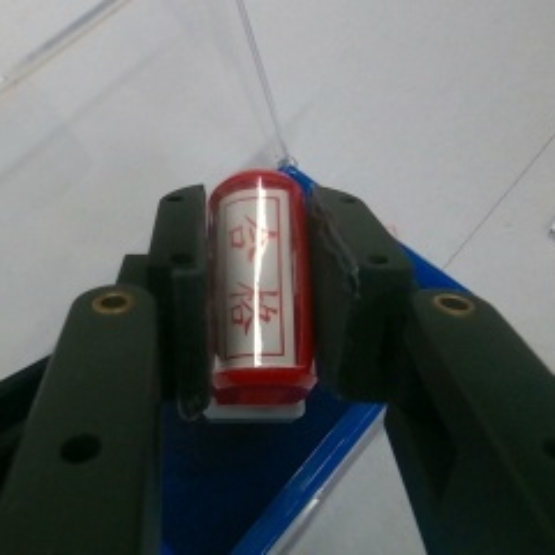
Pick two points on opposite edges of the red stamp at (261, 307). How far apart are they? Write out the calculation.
Actual size ≈ 5.4 cm
Edges: (259, 420), (265, 171)
Apparent size = √((265 - 259)² + (420 - 171)²) = 249 px
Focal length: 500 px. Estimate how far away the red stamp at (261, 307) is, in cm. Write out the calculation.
Depth = focal length × actual size / apparent size = 500 × 5.4 / 249 = 10.8 cm
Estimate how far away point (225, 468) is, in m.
0.15
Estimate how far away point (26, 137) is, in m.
0.23
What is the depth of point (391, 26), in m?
0.24
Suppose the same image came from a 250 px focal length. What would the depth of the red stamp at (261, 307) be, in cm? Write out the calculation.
Depth = focal length × actual size / apparent size = 250 × 5.4 / 249 = 5.4 cm
